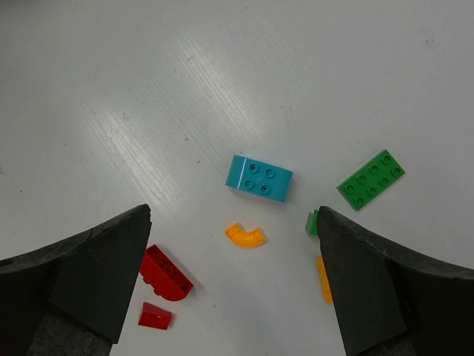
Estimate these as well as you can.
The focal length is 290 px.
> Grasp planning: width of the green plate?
1.3 inches.
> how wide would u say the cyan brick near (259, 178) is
1.2 inches.
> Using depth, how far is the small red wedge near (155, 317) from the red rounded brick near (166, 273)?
2.1 inches.
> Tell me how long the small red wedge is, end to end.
1.3 inches.
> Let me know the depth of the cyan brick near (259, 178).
10.9 inches.
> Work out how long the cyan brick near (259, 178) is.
2.3 inches.
